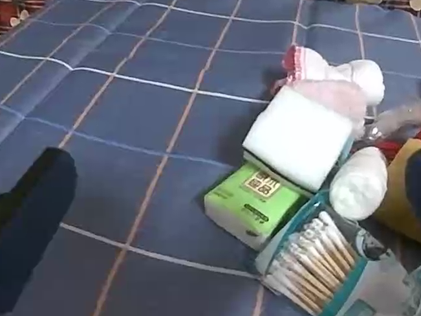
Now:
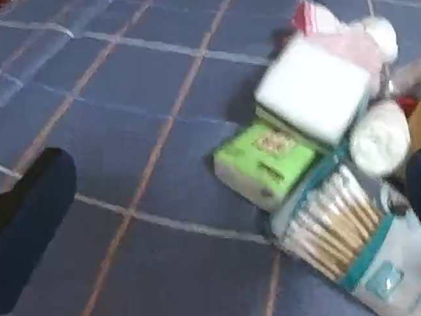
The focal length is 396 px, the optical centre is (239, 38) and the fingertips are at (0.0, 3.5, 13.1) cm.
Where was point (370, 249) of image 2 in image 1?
[345, 288]
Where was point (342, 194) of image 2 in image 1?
[321, 237]
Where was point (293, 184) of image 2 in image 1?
[276, 225]
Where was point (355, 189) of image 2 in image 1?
[333, 233]
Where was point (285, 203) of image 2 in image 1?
[269, 242]
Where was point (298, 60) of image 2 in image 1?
[284, 109]
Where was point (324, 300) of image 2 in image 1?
out of view
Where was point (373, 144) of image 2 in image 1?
[350, 193]
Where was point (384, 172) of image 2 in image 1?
[361, 218]
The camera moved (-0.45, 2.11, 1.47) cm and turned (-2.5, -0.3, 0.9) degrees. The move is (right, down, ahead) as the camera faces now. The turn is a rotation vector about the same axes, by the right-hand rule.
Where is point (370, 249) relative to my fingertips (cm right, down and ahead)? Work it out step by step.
Same point in image 1: (345, 288)
Lens distortion: too large to triangulate
Depth ≈ 16.8 cm
Right of the camera ≈ 6.5 cm
Down from the camera ≈ 10.4 cm
Offset = (right, down, depth) − fingertips = (6.5, 10.4, 16.8) − (0.0, 3.5, 13.1) = (6.5, 6.9, 3.7) cm
Would the fingertips close on that exact spot? no
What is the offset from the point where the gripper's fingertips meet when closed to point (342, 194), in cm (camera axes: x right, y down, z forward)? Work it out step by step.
Same point in image 1: (321, 237)
Lens distortion: too large to triangulate
Depth ≈ 18.8 cm
Right of the camera ≈ 5.3 cm
Down from the camera ≈ 8.0 cm
Offset = (right, down, depth) − fingertips = (5.3, 8.0, 18.8) − (0.0, 3.5, 13.1) = (5.3, 4.5, 5.7) cm
Would the fingertips close on that exact spot? no
